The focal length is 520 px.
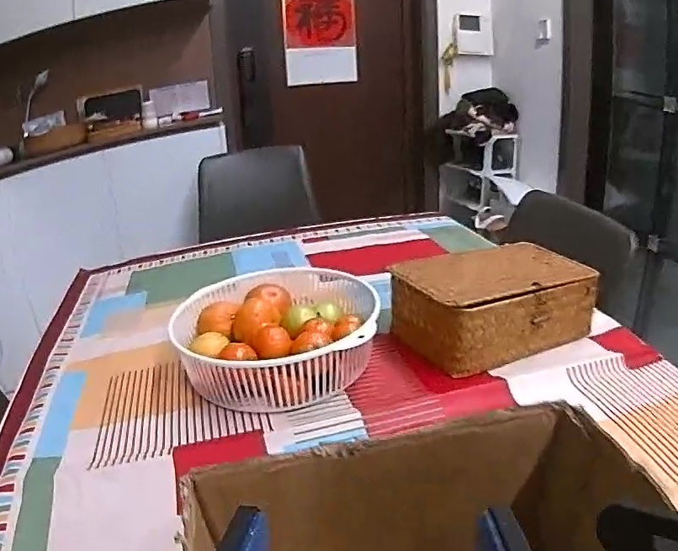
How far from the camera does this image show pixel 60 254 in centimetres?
181.6

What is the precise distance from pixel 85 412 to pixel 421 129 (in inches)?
84.71

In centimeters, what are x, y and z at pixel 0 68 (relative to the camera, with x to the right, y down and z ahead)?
(-141.9, -96.4, 173.7)

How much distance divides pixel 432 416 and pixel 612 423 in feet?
0.66

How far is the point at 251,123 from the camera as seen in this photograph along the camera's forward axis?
233.6cm

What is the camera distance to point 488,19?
2.23 metres

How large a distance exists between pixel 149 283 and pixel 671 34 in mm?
1713

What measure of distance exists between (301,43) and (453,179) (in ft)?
3.17

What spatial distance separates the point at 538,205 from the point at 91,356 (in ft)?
2.85

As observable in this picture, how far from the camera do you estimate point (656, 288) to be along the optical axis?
1.63 m

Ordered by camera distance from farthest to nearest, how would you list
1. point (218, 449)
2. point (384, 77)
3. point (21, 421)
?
1. point (384, 77)
2. point (21, 421)
3. point (218, 449)

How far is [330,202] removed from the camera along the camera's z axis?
8.475ft

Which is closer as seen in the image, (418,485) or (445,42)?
(418,485)

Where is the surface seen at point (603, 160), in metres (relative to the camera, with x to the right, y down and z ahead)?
(1.008, -0.496, 1.811)

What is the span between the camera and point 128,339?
750 mm

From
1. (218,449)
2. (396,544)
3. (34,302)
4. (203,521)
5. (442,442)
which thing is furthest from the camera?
(34,302)

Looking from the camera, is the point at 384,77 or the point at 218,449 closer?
the point at 218,449

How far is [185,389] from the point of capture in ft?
2.00

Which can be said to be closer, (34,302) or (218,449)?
(218,449)

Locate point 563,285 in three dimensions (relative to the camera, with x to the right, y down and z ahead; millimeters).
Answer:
(280, 4, 611)

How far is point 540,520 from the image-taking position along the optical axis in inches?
12.65

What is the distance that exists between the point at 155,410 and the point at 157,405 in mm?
12

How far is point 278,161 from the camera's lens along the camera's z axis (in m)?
1.74
